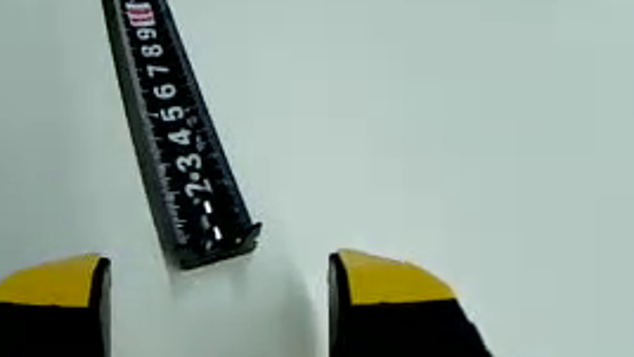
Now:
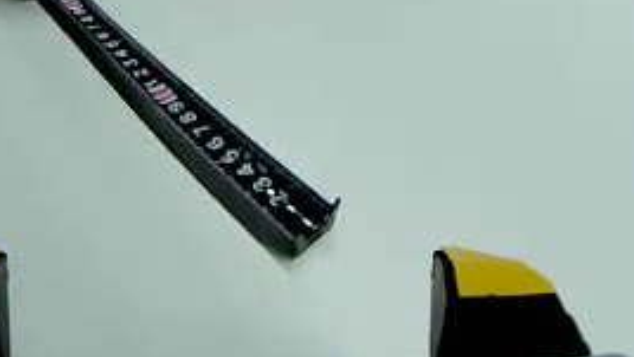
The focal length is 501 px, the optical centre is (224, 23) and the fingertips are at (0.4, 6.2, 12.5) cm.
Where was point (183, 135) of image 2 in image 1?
[132, 71]
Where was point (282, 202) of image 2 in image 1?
[201, 194]
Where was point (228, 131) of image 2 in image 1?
[186, 83]
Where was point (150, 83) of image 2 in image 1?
out of view
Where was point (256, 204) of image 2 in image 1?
[165, 186]
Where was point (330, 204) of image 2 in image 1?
[250, 223]
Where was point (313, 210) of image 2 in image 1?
[229, 221]
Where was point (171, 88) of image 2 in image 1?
[154, 11]
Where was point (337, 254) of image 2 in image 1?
[239, 282]
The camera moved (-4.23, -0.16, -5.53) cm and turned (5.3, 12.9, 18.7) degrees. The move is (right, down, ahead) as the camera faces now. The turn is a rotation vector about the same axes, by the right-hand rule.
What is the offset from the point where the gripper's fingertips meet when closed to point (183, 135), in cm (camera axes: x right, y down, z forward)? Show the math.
Same point in image 1: (132, 71)
Lens distortion: small
With the camera's turn undone = (132, 71) rotated by (-5.3, -12.9, -18.7) degrees = (38, 171)
Disparity in x = 38 - 183 = -145 px
Pixels from centre = 38 - 224 = -186 px
Depth = (focal length × move right - pixels from centre × move ahead) / disparity = (501 × (-4.23) - (-186) × (-5.53)) / (-145) = (-2119.23 - 1028.58) / (-145) = -3147.81 / (-145) = 21.7 cm
Right of the camera ≈ -1.8 cm
Down from the camera ≈ 5.0 cm
From the fingertips = (right, down, depth) - fingertips = (-1.8, 5.0, 21.7) - (0.4, 6.2, 12.5) = (-2.2, -1.2, 9.2) cm
Would closing now pinch that exact spot? no
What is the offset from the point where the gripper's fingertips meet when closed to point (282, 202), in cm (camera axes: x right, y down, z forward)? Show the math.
Same point in image 1: (201, 194)
Lens distortion: small
With the camera's turn undone = (201, 194) rotated by (-5.3, -12.9, -18.7) degrees = (152, 269)
Disparity in x = 152 - 282 = -130 px
Pixels from centre = 152 - 224 = -72 px
Depth = (focal length × move right - pixels from centre × move ahead) / disparity = (501 × (-4.23) - (-72) × (-5.53)) / (-130) = (-2119.23 - 398.16) / (-130) = -2517.39 / (-130) = 19.4 cm
Right of the camera ≈ 2.4 cm
Down from the camera ≈ 7.3 cm
From the fingertips = (right, down, depth) - fingertips = (2.4, 7.3, 19.4) - (0.4, 6.2, 12.5) = (2.0, 1.1, 6.9) cm
Would closing now pinch that exact spot? no
